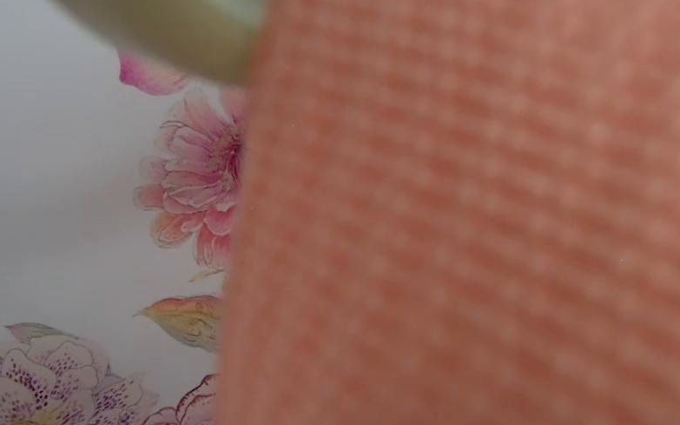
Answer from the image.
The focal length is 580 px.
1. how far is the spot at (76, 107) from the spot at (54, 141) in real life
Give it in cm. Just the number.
1.7
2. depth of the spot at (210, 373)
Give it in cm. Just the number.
34.1
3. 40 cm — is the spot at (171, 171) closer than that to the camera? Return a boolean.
True
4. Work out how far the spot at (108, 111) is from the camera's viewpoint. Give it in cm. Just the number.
26.2
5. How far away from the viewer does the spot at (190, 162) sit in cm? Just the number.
28.5
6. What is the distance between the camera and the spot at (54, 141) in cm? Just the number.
26.0
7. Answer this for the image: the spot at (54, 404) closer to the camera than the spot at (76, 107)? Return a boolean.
False
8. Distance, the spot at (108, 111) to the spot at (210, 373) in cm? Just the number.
15.2
